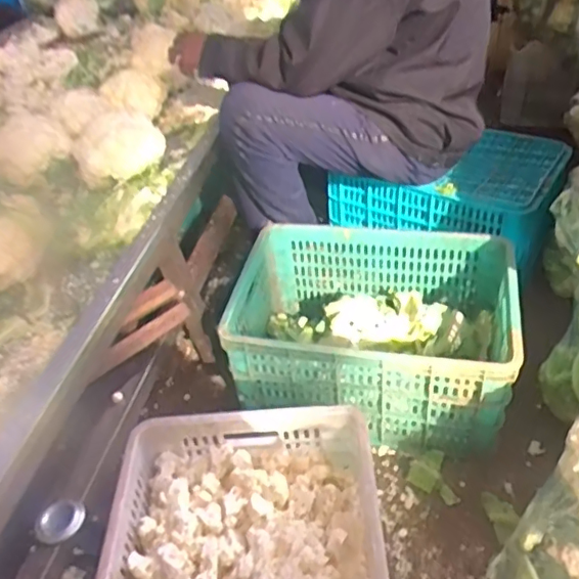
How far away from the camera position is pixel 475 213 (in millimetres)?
1303

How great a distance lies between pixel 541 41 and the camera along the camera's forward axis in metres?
2.013

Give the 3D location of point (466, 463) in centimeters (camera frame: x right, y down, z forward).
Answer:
(33.0, 32.4, 108.6)

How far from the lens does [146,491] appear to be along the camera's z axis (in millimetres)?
857

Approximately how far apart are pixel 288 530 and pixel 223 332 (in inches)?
14.57

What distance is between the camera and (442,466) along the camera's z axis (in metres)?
1.072

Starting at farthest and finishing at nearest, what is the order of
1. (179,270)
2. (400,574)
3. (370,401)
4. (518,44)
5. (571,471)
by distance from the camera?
(518,44) → (179,270) → (370,401) → (400,574) → (571,471)

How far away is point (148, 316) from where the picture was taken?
1.015 m

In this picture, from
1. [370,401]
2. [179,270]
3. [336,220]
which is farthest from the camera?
[336,220]

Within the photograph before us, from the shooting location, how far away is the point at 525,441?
43.81 inches

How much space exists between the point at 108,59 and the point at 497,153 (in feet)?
4.625

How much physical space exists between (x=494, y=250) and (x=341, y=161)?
38.0cm

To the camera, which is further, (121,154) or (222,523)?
(121,154)

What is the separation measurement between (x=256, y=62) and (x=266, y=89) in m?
0.057

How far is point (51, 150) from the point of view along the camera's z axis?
124.3 cm

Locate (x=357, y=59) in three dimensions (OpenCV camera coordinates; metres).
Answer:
(0.137, -0.463, 1.178)

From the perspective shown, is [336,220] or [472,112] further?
[336,220]

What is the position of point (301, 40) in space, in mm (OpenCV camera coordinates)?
(23, -478, 1122)

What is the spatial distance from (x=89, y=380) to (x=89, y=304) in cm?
11.3

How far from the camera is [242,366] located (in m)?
1.071

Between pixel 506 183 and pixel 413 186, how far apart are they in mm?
205

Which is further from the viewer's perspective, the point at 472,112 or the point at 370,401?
the point at 472,112

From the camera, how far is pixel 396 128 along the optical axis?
123.3 centimetres
